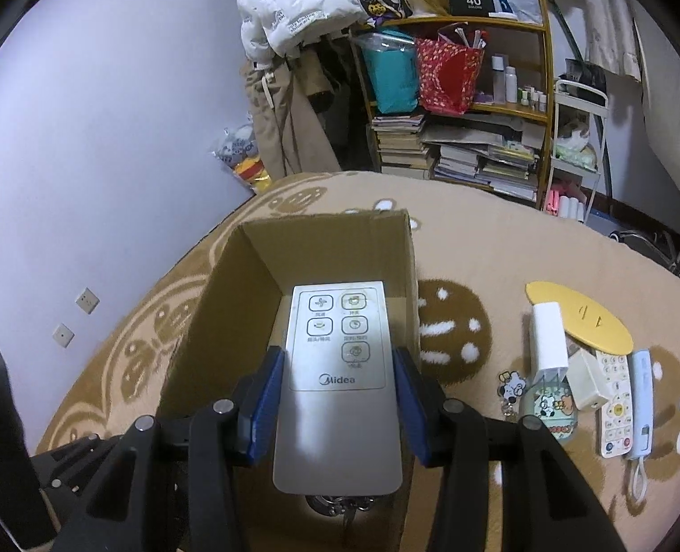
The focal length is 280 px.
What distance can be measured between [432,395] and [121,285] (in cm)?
125.2

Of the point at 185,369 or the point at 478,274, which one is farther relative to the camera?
the point at 478,274

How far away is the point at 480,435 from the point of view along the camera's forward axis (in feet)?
0.197

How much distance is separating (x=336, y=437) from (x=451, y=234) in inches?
11.61

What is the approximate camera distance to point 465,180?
3.092ft

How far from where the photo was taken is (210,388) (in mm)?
177

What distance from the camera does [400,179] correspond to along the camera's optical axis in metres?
0.444

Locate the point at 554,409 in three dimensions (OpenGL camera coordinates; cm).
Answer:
(17.0, -10.4, -14.9)

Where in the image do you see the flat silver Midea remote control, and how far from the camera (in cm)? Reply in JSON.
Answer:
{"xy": [338, 379], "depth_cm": 11.0}

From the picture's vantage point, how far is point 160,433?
6.1 cm

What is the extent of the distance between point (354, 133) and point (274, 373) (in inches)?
46.86

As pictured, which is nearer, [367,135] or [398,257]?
[398,257]

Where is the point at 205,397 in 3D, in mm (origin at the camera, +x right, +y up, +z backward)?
(-98, -88, -170)

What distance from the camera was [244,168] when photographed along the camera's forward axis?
41.67 inches

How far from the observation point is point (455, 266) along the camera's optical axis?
0.944ft

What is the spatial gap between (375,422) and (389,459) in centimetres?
1.7

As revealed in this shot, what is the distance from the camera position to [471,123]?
822mm

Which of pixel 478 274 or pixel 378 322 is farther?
pixel 478 274
